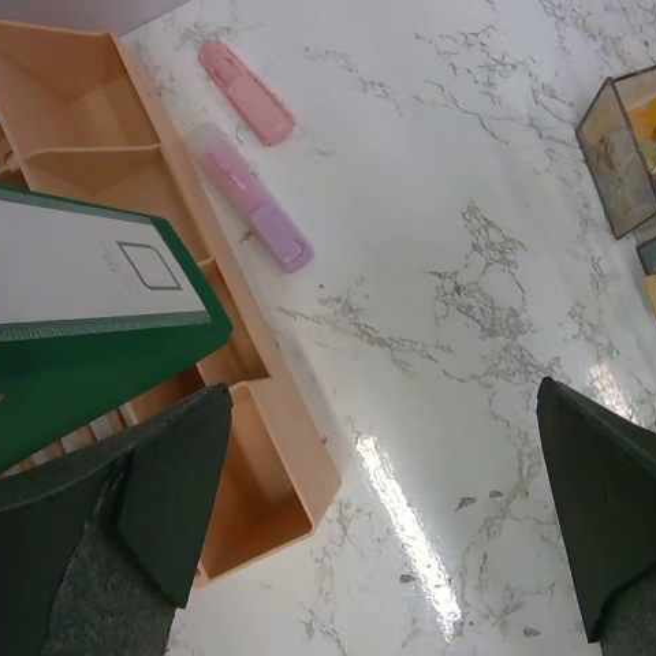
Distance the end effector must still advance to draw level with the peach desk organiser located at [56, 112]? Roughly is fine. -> 0.25 meters
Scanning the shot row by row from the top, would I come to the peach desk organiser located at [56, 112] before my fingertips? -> yes
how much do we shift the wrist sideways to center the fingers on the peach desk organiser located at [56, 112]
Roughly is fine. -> left by 0.21 meters
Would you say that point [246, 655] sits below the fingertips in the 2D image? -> yes
